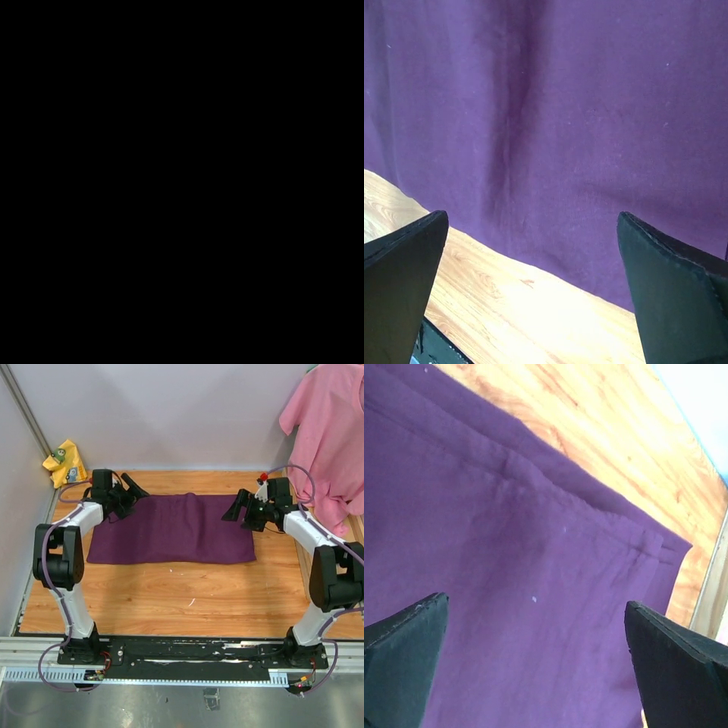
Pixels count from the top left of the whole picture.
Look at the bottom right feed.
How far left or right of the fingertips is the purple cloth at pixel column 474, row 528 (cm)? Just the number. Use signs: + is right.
-4.0
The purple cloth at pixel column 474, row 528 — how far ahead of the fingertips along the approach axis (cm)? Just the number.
6.4
